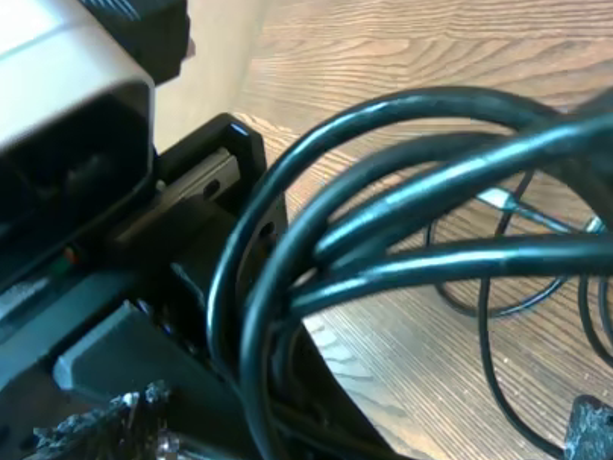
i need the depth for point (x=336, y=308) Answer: Approximately 469 mm.
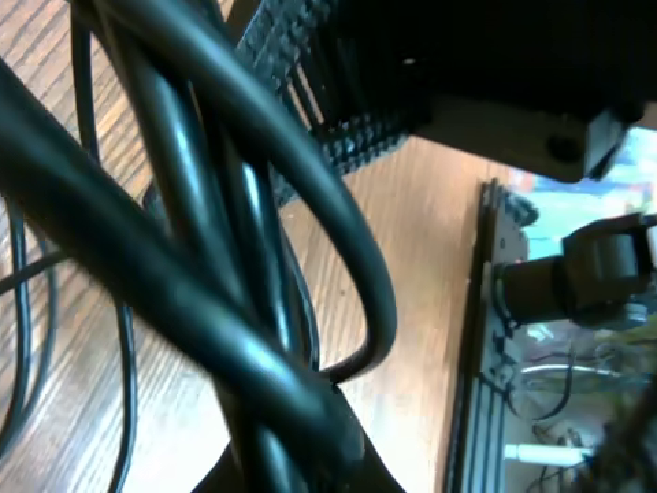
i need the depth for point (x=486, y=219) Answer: Approximately 516 mm.
